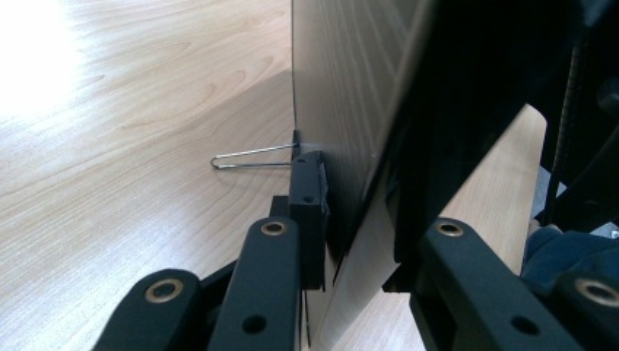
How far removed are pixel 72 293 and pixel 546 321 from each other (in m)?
0.226

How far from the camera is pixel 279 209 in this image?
0.316 feet

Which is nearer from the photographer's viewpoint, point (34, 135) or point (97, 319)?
point (97, 319)

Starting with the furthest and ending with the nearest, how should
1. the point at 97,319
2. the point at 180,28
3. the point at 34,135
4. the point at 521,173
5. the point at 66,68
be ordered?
the point at 521,173, the point at 180,28, the point at 66,68, the point at 34,135, the point at 97,319

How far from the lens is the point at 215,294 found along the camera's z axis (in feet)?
0.225

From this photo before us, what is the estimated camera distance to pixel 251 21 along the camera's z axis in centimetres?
40.2

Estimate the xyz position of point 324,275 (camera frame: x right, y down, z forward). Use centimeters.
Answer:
(0.4, 2.8, 8.8)

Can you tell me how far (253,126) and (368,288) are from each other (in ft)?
0.800

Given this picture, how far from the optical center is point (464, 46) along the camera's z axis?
0.118 ft

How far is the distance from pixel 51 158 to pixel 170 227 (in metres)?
0.097

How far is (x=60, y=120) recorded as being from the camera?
0.240 metres

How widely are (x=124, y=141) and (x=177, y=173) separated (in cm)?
4.9

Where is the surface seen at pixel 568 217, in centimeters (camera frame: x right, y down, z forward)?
(37.2, 5.9, 45.1)

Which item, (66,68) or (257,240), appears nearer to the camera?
(257,240)

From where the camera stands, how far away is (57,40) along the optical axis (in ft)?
0.927

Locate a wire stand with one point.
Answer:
(250, 155)

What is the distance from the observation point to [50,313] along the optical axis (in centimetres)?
17.5

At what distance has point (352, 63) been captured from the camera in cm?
6.6
